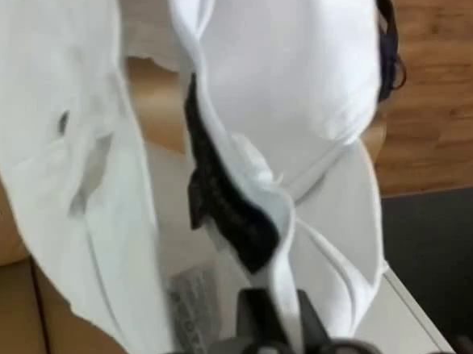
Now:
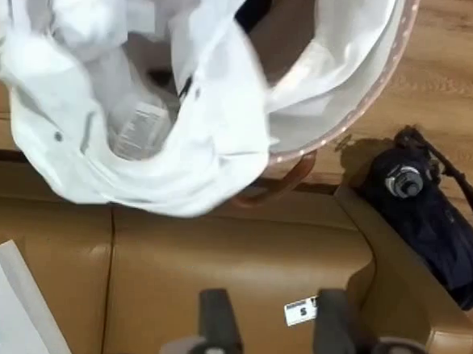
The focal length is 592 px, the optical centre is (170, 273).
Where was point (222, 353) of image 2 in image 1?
on the gripper
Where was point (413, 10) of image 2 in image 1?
out of view
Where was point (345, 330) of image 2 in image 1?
on the gripper
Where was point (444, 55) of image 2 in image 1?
out of view
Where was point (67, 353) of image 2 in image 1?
out of view
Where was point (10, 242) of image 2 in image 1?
out of view
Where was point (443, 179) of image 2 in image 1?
out of view
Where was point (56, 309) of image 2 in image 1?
out of view
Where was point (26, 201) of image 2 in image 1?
out of view
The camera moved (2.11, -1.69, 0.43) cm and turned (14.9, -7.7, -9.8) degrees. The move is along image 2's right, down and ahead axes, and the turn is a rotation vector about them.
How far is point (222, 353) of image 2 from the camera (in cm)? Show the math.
In image 1: it moves with the camera, so can't triangulate
Depth by eye ≈ 12.7 cm
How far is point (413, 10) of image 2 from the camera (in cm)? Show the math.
In image 1: out of view, so can't triangulate
Depth by eye ≈ 60.0 cm
